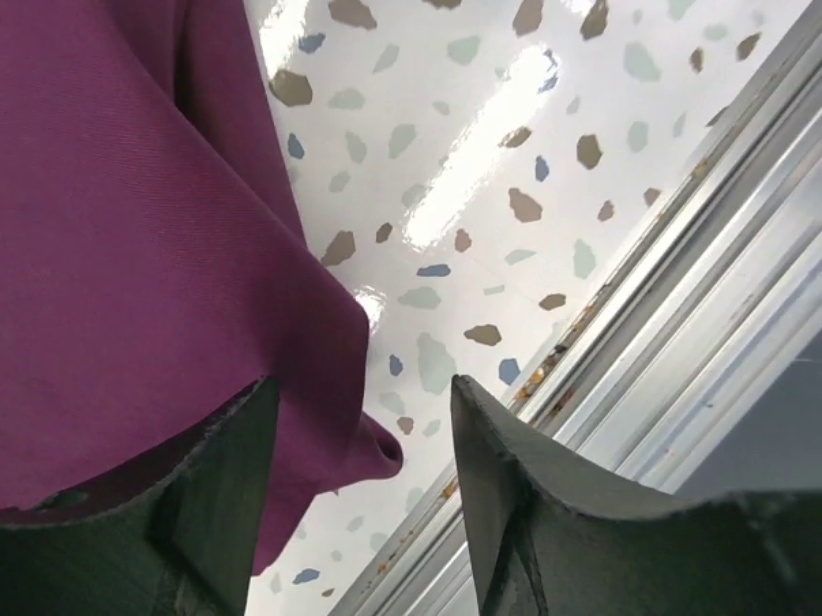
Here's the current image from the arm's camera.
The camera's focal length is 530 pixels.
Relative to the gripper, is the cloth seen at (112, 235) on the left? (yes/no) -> yes
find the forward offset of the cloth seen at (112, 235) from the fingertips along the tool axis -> 41 mm or so.
